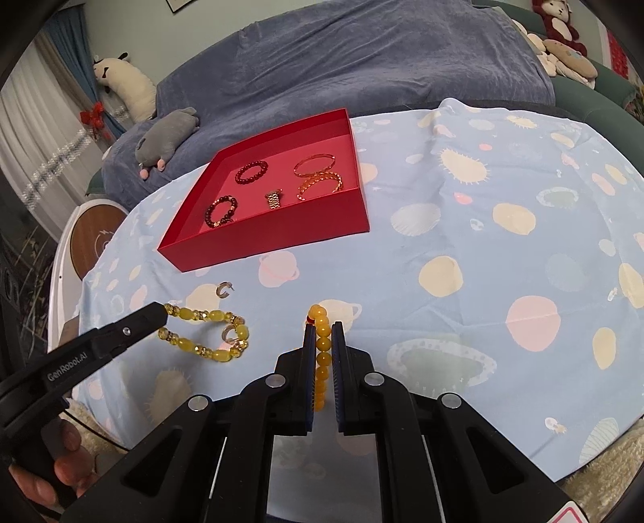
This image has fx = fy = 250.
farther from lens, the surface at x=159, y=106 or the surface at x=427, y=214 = the surface at x=159, y=106
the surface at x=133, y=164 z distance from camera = 92.5 centimeters
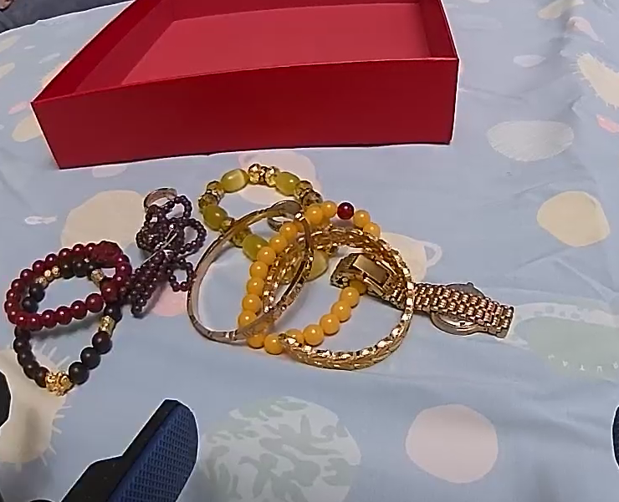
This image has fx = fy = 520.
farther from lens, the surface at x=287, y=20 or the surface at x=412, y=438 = the surface at x=287, y=20
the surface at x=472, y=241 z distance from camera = 21.4 centimeters
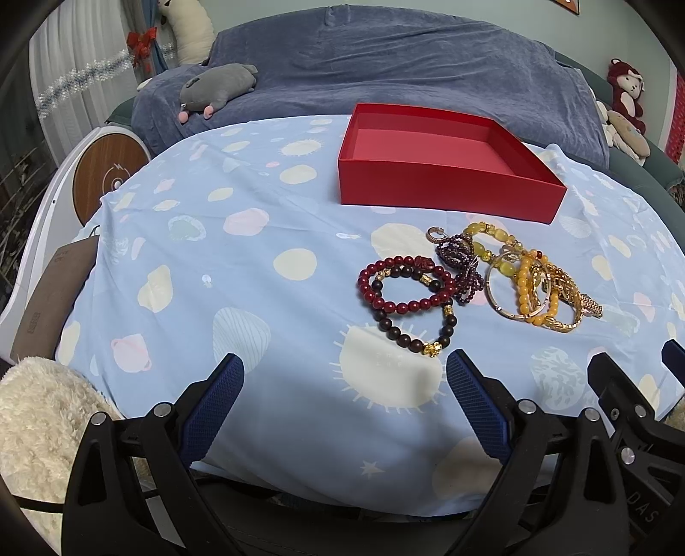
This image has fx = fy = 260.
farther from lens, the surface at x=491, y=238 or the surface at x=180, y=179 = the surface at x=180, y=179
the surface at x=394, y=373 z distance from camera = 14.2 centimeters
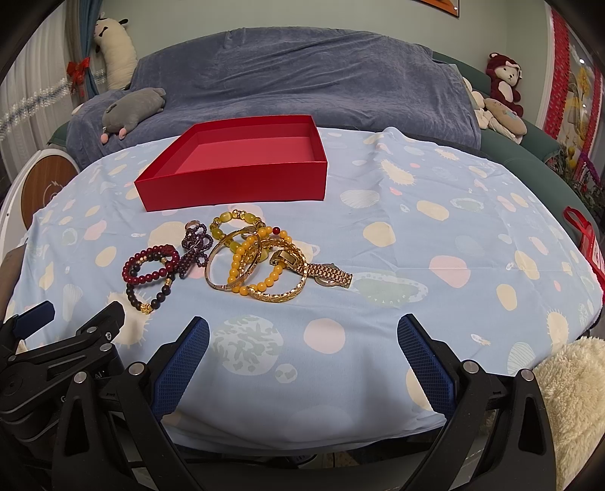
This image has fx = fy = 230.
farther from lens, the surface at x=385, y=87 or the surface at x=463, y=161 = the surface at x=385, y=87
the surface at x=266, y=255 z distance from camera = 21.0 centimeters
